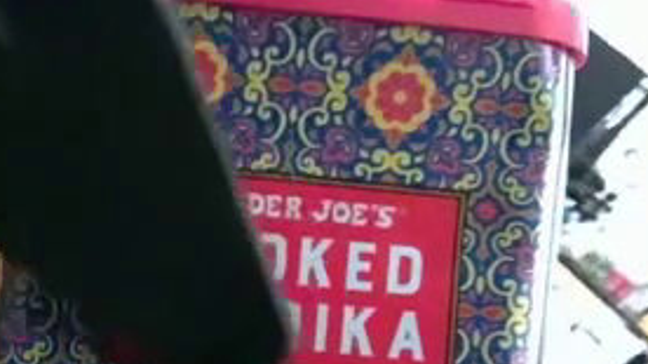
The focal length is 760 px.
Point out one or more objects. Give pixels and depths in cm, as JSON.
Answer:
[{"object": "patterned paprika label", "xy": [372, 294], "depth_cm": 8.0}]

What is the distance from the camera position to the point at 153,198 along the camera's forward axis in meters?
0.067

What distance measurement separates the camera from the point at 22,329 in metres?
0.073

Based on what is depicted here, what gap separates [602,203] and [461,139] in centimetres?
344.6

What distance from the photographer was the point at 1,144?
0.201ft

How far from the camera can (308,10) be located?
0.268 feet

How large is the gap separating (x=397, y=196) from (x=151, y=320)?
0.094ft

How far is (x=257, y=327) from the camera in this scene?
0.073m

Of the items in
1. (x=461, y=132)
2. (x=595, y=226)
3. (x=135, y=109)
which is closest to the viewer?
(x=135, y=109)

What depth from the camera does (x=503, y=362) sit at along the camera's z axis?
0.084m

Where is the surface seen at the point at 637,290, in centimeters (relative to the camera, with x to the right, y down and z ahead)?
(122.4, 44.7, 332.0)

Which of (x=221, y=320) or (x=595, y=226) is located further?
(x=595, y=226)

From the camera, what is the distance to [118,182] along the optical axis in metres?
0.065

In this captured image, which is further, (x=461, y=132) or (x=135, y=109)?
(x=461, y=132)

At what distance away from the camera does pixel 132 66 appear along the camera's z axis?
0.208 feet

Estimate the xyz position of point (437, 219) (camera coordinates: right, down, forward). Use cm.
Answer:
(1.1, 0.4, 8.3)
